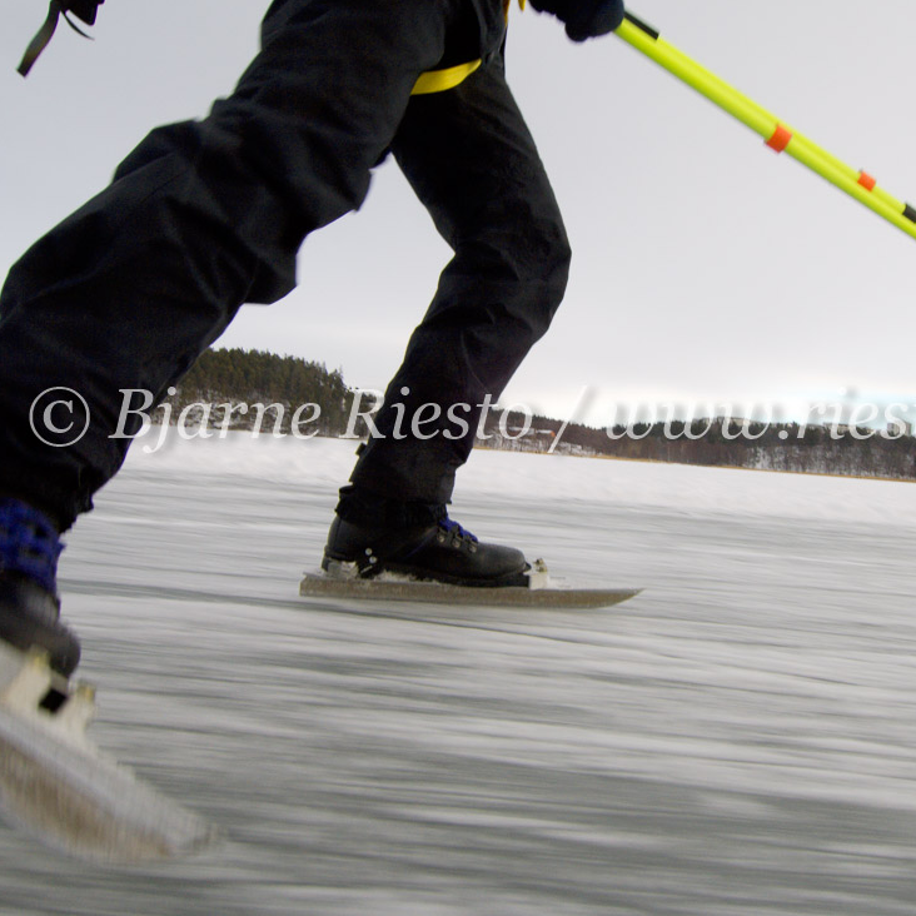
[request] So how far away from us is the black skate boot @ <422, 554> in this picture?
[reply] It's 146.4 cm away.
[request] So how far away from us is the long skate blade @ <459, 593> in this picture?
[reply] It's 148.5 cm away.
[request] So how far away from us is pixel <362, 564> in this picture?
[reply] It's 146.0 cm away.
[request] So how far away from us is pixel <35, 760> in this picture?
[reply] It's 62.2 cm away.
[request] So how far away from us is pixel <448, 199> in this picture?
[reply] It's 149.1 cm away.
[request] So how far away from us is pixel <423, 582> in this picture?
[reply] It's 147.4 cm away.
